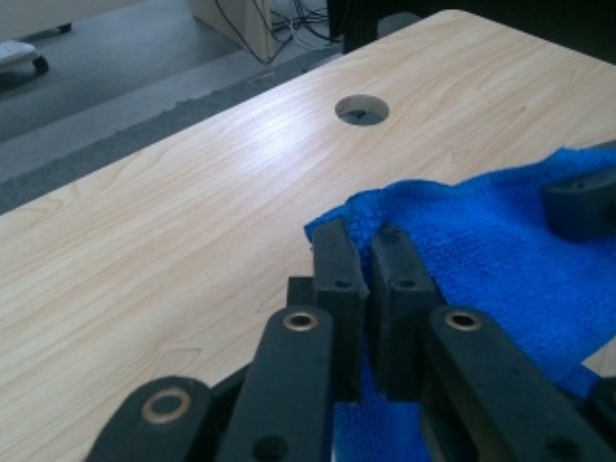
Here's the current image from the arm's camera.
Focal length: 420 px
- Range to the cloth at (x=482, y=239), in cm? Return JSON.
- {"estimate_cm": 12.0}
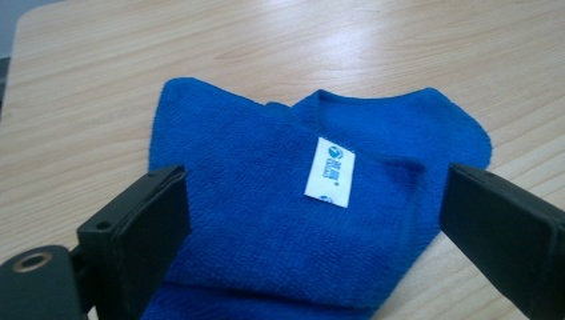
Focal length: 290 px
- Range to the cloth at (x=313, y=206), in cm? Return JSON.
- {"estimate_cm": 14.5}
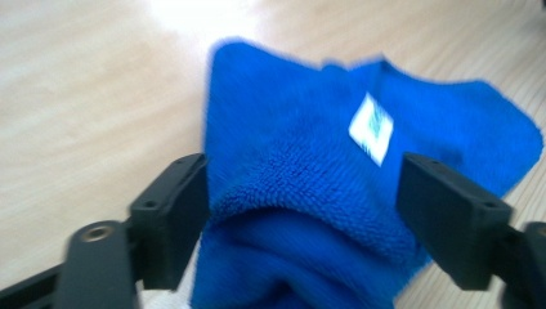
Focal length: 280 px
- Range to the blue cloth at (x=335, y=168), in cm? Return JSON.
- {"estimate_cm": 10.7}
